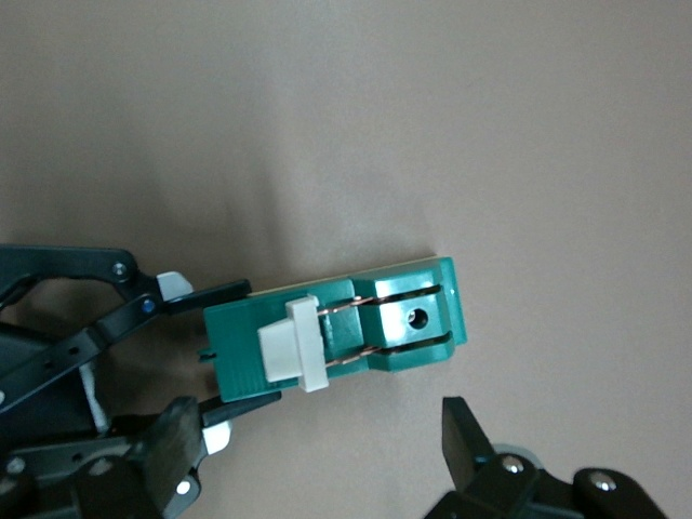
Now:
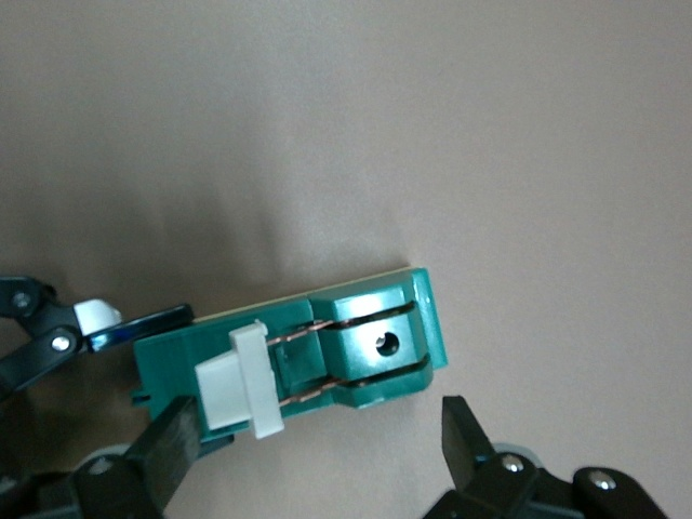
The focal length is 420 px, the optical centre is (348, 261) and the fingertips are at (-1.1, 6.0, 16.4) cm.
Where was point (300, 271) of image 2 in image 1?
[340, 256]
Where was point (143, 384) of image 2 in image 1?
[210, 344]
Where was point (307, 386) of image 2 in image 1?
[347, 352]
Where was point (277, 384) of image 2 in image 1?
[324, 348]
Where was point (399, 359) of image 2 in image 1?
[427, 332]
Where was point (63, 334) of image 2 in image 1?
[149, 299]
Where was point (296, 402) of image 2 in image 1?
[339, 365]
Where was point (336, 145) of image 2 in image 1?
[375, 147]
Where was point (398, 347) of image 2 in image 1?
[427, 321]
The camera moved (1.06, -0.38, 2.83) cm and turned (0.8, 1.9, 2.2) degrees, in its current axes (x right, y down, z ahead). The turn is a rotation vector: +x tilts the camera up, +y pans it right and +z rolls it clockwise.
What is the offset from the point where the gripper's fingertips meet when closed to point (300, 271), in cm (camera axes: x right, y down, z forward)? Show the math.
Same point in image 1: (340, 256)
Lens distortion: small
Without the rotation = (340, 256) rotated by (-0.8, -1.9, -2.2) degrees = (326, 262)
Shift in x = 326 - 300 = 26 px
Pixels from centre = 326 - 348 = -22 px
Depth = (focal length * move right - pixels from centre * move ahead) / shift = (420 * 1.06 - (-22) * 2.83) / 26 = (445.2 - (-62.26)) / 26 = 507.46 / 26 = 19.5 cm
Right of the camera = (x - centre x) * depth / focal length = (300 - 348) * 19.5 / 420 = -2.2 cm
Down from the camera = (y - centre y) * depth / focal length = (271 - 261) * 19.5 / 420 = 0.5 cm
Offset = (right, down, depth) - fingertips = (-2.2, 0.5, 19.5) - (-1.1, 6.0, 16.4) = (-1.1, -5.5, 3.1) cm
Between the fingers? no
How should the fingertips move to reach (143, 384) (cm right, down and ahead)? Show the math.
Same point in image 1: (210, 344)
Lens distortion: small
Without the rotation = (210, 344) rotated by (-0.8, -1.9, -2.2) degrees = (197, 357)
Shift in x = 197 - 143 = 54 px
Pixels from centre = 197 - 348 = -151 px
Depth = (focal length * move right - pixels from centre * move ahead) / shift = (420 * 1.06 - (-151) * 2.83) / 54 = (445.2 - (-427.33)) / 54 = 872.53 / 54 = 16.2 cm
Right of the camera: about -8.0 cm
Down from the camera: about 4.8 cm
Offset = (right, down, depth) - fingertips = (-8.0, 4.8, 16.2) - (-1.1, 6.0, 16.4) = (-6.9, -1.2, -0.2) cm
Between the fingers? no
